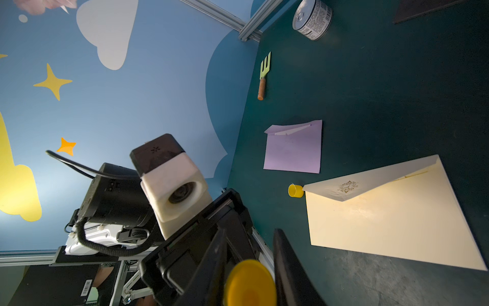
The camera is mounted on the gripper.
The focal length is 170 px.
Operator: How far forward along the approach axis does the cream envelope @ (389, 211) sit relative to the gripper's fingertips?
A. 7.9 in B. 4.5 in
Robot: B
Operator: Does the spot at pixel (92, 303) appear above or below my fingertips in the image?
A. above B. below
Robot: B
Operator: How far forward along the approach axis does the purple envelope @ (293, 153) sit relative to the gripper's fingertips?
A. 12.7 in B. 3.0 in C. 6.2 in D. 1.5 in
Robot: A
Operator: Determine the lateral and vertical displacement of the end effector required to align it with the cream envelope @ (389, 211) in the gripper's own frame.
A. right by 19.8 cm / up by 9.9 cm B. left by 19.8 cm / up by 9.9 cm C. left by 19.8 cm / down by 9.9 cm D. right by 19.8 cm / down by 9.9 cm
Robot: D
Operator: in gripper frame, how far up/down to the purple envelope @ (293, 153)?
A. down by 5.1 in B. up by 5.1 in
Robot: A
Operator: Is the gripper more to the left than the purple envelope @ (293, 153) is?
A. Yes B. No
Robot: A
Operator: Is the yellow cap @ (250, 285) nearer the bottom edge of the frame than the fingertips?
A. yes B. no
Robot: A
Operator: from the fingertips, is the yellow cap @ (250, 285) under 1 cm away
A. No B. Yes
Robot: A
